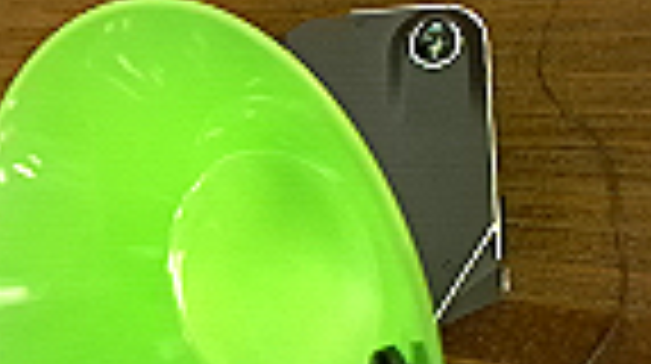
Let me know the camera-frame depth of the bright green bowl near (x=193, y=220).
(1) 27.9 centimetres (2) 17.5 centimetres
2
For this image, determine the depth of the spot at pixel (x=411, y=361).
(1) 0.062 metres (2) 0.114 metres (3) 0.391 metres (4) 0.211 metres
2
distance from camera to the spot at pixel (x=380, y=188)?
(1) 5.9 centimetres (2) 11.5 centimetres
2
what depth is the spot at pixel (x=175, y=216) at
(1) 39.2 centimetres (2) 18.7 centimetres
2
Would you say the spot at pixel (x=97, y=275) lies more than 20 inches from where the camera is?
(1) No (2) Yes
1
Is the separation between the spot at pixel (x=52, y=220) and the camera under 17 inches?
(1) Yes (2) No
1
